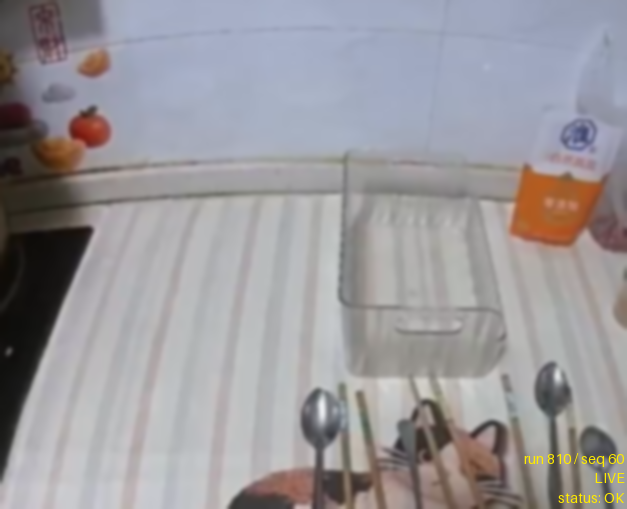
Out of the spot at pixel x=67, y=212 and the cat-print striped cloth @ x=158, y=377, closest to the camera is the cat-print striped cloth @ x=158, y=377.
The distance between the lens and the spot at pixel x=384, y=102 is 73.1 cm.
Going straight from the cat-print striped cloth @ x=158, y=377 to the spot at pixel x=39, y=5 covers 48.0 cm.
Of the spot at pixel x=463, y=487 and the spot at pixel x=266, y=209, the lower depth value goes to the spot at pixel x=463, y=487.
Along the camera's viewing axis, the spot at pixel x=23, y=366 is 61.8 cm out.
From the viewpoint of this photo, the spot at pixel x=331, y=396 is 56.5 cm away.
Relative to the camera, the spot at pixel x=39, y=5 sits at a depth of 64.3 cm.
